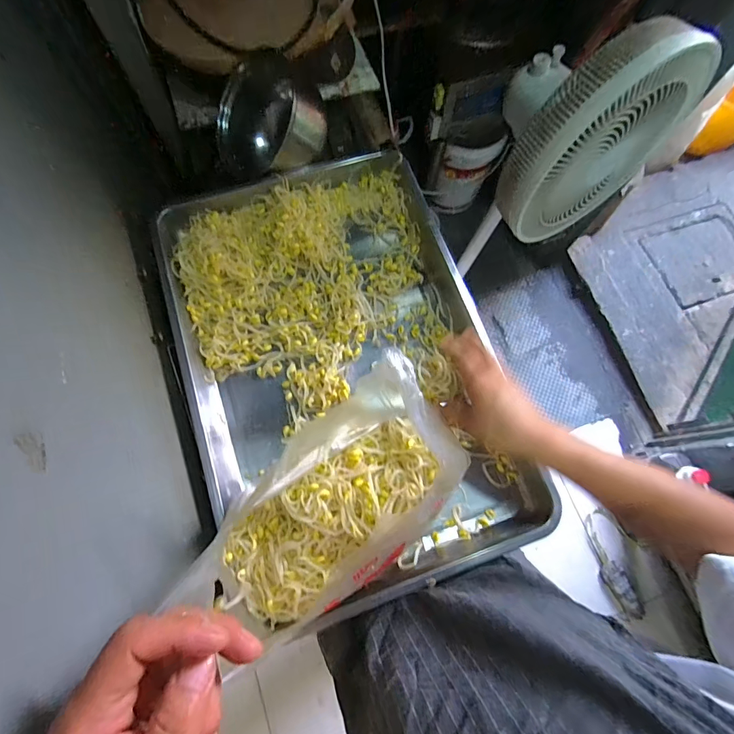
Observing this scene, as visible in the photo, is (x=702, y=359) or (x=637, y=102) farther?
(x=702, y=359)

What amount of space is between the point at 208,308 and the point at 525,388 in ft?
4.626

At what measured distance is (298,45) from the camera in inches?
23.60

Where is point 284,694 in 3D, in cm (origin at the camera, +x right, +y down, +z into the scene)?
(-27.2, 108.2, 128.2)

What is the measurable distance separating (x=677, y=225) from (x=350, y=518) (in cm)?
241.0

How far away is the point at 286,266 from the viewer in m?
0.580

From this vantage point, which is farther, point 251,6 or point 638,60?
point 251,6

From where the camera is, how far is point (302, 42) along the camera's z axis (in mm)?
604

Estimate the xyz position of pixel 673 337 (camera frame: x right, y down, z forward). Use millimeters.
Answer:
(1361, -131, 1728)

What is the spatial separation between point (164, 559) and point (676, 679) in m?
0.398

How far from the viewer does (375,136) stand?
0.877 m

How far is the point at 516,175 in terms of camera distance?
2.056ft

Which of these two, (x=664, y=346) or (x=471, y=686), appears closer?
(x=471, y=686)

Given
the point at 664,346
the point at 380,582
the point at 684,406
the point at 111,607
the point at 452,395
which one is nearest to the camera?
the point at 111,607

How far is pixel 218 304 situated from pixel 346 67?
0.508 metres

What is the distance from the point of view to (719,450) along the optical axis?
115.4 cm

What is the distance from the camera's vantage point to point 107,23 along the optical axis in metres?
0.534

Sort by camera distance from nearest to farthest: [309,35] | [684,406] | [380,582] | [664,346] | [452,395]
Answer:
[380,582] → [452,395] → [309,35] → [684,406] → [664,346]

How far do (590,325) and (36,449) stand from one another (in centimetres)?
183.2

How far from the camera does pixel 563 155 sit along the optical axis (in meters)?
0.557

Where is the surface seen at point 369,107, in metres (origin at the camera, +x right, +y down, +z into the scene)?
(0.005, -0.571, 0.853)

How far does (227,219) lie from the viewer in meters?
0.577

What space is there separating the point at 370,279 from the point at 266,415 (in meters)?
0.251
